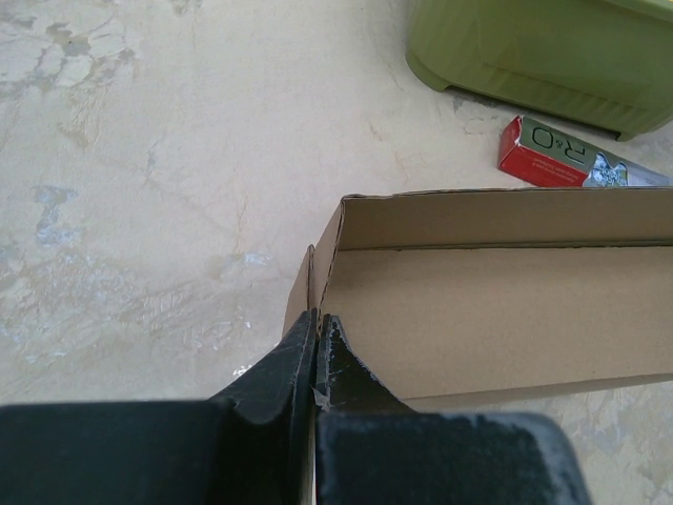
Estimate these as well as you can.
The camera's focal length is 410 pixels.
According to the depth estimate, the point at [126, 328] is 30.9 cm from the camera.
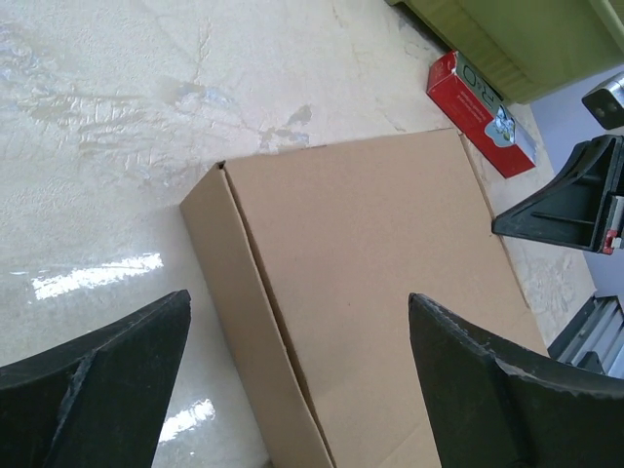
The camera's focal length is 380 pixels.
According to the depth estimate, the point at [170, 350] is 12.7 cm from the camera.
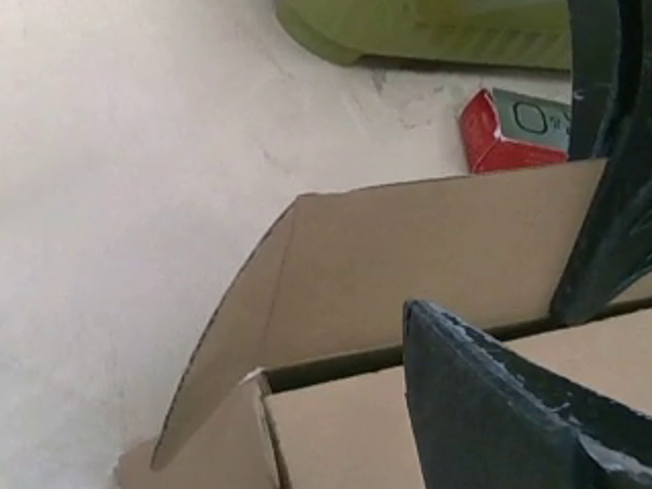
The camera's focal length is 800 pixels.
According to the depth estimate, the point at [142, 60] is 50.1 cm from the camera.
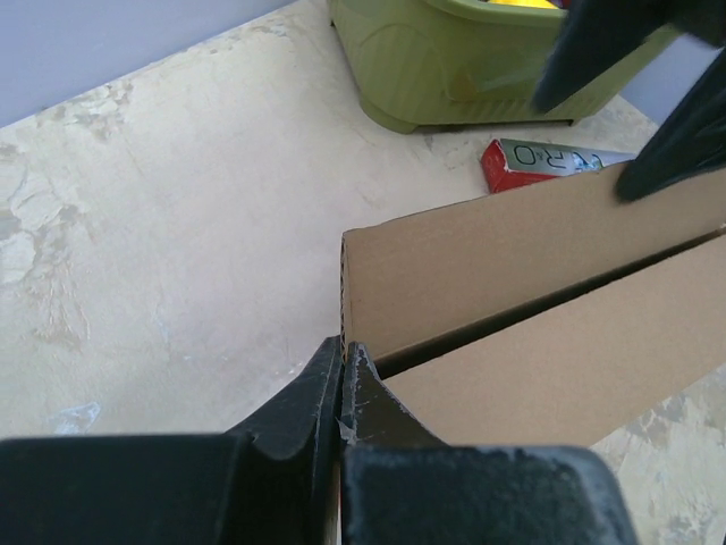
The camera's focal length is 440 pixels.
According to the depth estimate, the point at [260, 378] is 34.2 cm from the camera.
